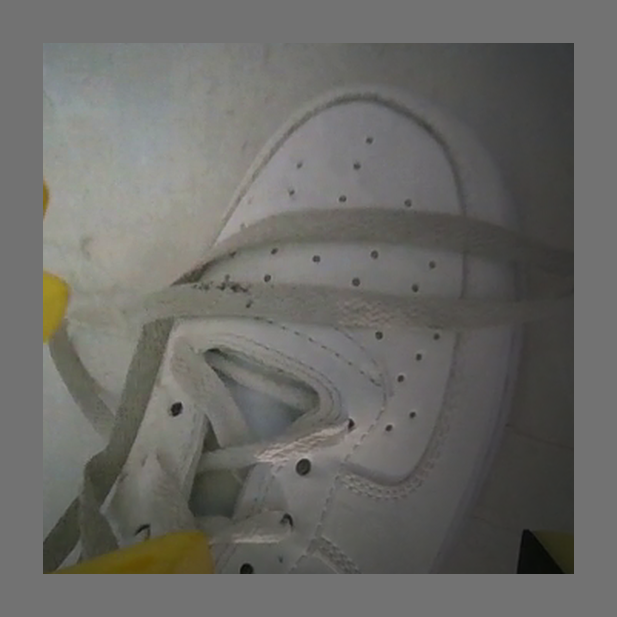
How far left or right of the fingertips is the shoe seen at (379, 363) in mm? right: 4 mm
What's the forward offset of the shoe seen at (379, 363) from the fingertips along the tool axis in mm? 55 mm
